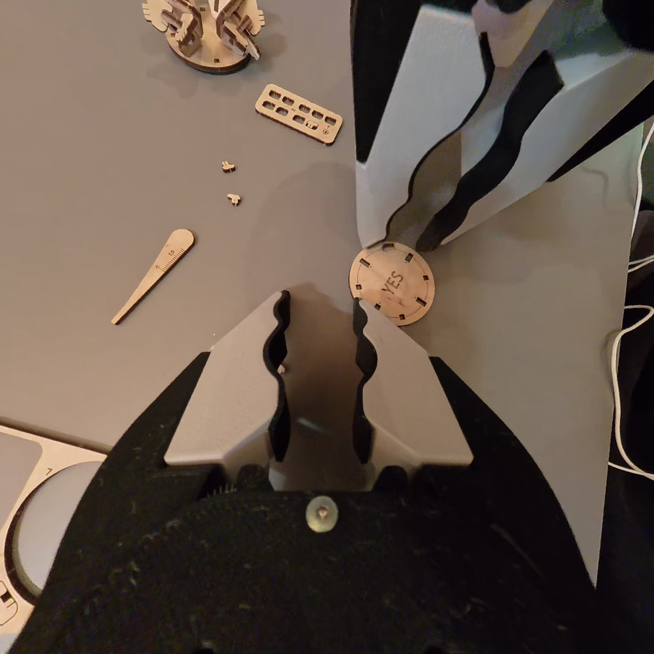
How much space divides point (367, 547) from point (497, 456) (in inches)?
1.50

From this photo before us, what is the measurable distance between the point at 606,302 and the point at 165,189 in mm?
293

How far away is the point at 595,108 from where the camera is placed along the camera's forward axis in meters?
0.08

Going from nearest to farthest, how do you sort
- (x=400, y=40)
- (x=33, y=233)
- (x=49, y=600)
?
1. (x=49, y=600)
2. (x=400, y=40)
3. (x=33, y=233)

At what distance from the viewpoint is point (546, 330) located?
17.6 cm

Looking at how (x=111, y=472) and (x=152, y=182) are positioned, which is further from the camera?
(x=152, y=182)

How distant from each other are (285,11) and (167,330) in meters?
0.25

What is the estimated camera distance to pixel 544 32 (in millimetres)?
82

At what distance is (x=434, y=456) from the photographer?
0.210 ft

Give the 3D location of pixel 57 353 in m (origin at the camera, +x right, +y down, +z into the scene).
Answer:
(-0.126, 0.012, 0.128)

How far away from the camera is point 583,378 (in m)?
0.17

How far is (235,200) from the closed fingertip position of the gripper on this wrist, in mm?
79

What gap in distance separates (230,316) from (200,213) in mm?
63

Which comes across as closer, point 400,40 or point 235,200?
point 400,40

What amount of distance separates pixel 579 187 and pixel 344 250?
0.20 m

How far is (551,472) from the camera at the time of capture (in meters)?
0.15

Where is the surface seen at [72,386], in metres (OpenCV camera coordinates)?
(-0.117, 0.027, 0.126)

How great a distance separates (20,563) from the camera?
0.11 m

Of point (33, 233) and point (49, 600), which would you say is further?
point (33, 233)

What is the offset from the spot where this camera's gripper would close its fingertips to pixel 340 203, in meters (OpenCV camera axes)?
(0.008, -0.063, 0.020)

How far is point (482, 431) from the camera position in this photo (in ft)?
0.23

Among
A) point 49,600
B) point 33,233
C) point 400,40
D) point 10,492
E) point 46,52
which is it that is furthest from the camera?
point 46,52

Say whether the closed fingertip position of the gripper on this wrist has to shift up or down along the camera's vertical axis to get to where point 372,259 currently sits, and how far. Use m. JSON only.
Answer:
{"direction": "up", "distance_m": 0.027}

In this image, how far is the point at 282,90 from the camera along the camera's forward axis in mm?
180

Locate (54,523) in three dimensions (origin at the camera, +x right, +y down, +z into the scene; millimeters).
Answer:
(-113, 82, 114)

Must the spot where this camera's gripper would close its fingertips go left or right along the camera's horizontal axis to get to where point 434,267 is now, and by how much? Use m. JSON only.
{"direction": "right", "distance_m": 0.068}

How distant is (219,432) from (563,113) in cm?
13.3
